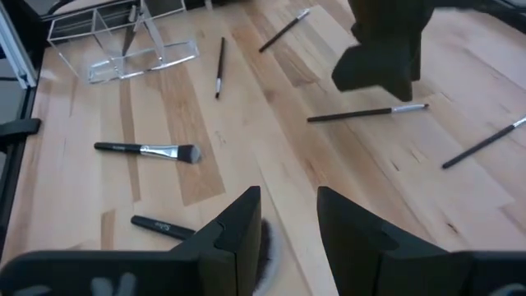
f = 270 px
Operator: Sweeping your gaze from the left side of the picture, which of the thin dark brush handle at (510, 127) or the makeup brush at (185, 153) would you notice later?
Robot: The thin dark brush handle.
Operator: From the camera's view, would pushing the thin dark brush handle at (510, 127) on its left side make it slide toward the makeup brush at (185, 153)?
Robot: No.
